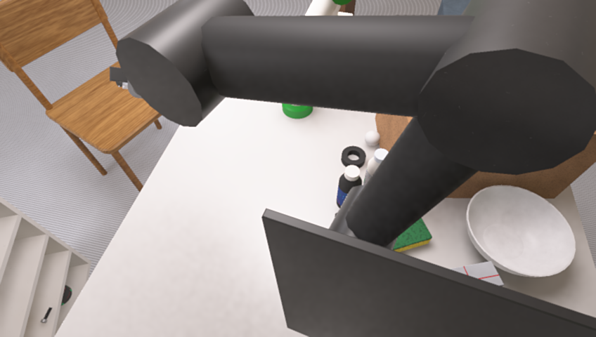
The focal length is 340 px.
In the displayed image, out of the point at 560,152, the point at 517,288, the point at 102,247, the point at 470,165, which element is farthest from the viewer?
the point at 102,247

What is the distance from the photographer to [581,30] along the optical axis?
19.3 cm

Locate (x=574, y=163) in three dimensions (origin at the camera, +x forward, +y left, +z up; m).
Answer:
(0.665, -0.548, 0.010)

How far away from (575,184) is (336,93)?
6.244ft

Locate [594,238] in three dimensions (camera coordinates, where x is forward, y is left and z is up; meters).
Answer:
(1.462, -1.291, -0.305)

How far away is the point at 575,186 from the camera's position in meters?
1.622

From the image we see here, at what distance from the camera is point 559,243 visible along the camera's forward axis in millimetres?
662

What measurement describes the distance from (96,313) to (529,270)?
84.1 cm

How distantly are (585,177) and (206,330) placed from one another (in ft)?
6.262

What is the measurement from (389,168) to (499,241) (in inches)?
20.18

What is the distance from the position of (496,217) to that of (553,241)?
10.7 cm

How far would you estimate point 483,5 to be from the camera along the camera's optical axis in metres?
0.231

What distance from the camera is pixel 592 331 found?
0.629ft

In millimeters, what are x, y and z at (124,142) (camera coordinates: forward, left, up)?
(1260, 651, 99)

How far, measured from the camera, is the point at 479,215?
0.731 m

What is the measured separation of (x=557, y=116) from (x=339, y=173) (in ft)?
2.098

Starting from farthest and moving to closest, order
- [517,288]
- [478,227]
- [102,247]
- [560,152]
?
[102,247] > [478,227] > [517,288] > [560,152]

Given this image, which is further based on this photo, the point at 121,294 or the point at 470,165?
the point at 121,294

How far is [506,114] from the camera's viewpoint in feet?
0.679

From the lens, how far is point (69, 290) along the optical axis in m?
1.339

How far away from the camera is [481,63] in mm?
192

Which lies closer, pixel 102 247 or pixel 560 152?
pixel 560 152

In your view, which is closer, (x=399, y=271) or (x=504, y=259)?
(x=399, y=271)
